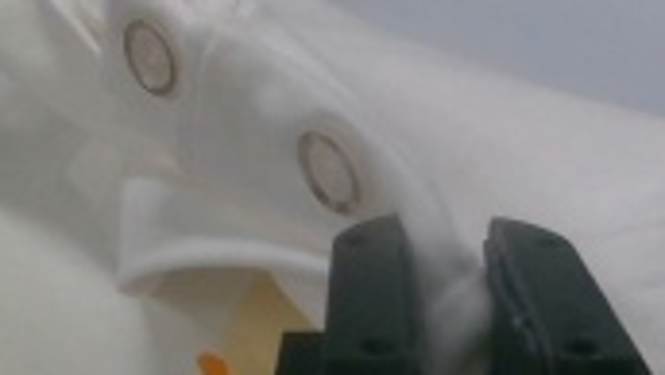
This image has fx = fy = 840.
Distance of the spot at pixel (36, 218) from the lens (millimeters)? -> Depth: 269 millimeters.
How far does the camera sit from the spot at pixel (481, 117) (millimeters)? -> The depth is 174 millimeters.
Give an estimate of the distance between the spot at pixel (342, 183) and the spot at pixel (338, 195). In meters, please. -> Around 0.003 meters, point to point.
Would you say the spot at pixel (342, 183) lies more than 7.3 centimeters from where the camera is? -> yep
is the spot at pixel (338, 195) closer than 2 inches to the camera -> nope
